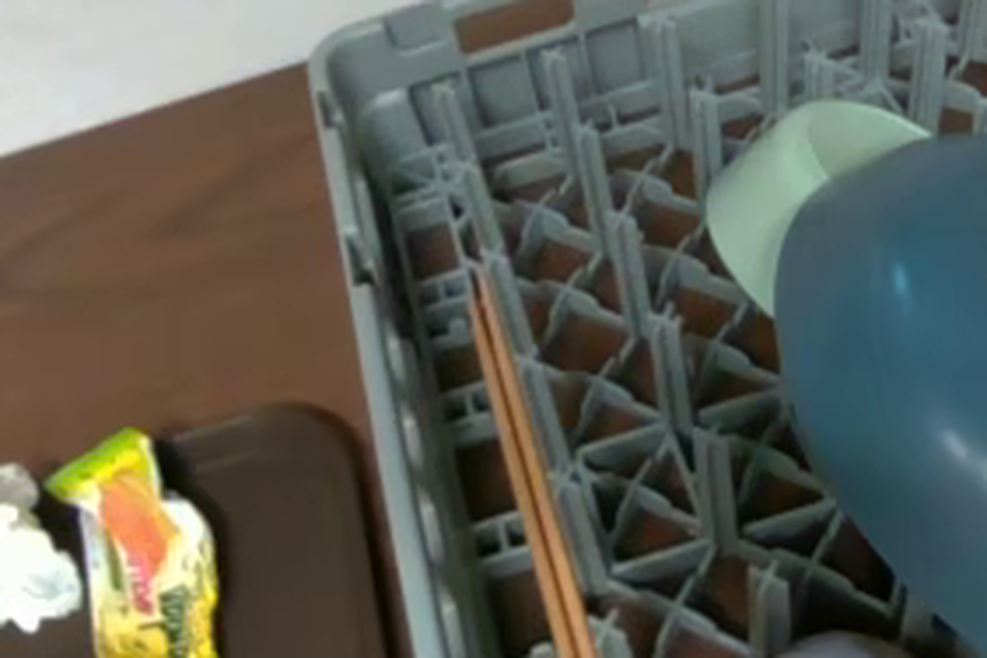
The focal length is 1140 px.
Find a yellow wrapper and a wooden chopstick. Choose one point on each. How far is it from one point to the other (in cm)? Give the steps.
Yellow wrapper: pixel (148, 537), depth ≈ 48.7 cm
Wooden chopstick: pixel (526, 484), depth ≈ 46.0 cm
Gap across the image ≈ 16.5 cm
Depth gap = 48.7 - 46.0 = 2.7 cm
Total distance = √(gap across the image² + depth gap²) = √(16.5² + 2.7²) = 16.7 cm
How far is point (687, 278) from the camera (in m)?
0.52
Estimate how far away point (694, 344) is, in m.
0.49
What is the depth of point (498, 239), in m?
0.55
